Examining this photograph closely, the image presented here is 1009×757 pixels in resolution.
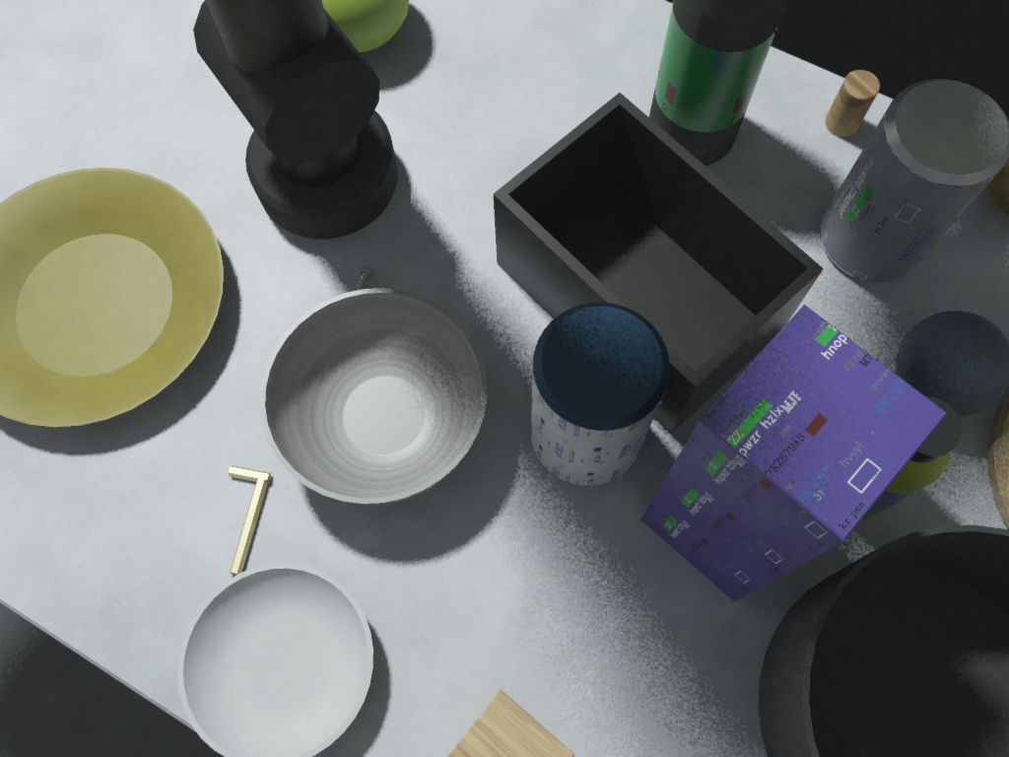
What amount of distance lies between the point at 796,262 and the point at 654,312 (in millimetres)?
103

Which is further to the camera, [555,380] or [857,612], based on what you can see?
[857,612]

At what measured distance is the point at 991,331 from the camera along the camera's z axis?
0.519m

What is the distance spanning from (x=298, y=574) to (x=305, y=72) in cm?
26.7

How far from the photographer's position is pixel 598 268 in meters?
0.598

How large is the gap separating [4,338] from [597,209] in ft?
1.254

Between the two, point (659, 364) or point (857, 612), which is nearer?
point (659, 364)

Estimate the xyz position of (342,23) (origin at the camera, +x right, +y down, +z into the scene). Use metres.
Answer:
(-0.105, -0.231, 0.609)

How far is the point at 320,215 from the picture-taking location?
1.907ft

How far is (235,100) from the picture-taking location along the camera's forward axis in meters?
0.507

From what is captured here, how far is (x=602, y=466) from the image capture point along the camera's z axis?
507mm

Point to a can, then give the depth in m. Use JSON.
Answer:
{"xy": [595, 391], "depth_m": 0.444}

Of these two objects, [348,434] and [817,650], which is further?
[348,434]

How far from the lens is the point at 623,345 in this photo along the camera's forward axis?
1.482ft

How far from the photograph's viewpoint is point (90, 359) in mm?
582

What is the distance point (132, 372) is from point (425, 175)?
22.5 centimetres

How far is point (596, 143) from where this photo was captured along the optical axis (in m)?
0.559

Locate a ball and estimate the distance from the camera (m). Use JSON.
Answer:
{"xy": [956, 360], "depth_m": 0.514}

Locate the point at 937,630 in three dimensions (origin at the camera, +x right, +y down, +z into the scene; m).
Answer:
(0.239, 0.139, 0.518)
